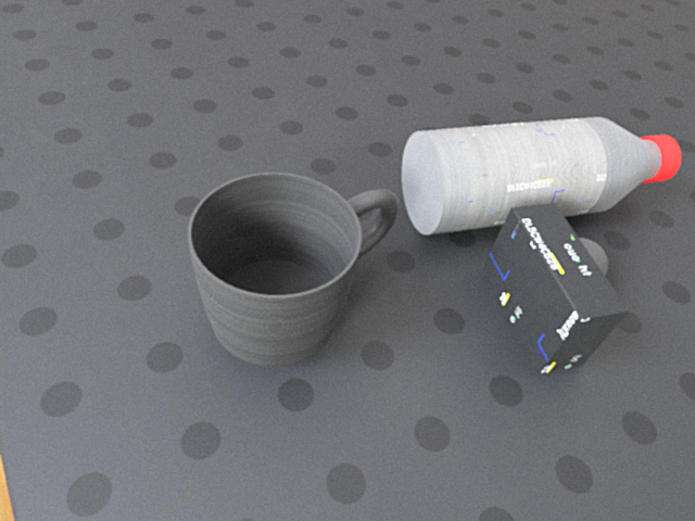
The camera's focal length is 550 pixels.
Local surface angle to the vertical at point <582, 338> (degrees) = 0
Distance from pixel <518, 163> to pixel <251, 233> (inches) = 5.9
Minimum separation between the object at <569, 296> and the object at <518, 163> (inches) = 0.6
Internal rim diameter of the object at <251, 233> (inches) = 2.8
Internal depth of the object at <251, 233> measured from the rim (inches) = 2.3
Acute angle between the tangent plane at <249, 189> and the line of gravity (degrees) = 1
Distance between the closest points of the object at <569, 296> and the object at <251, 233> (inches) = 2.2
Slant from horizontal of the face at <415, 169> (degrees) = 90
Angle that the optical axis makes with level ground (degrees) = 49
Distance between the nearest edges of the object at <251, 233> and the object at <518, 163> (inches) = 0.9
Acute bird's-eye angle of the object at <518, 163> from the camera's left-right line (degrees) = 16
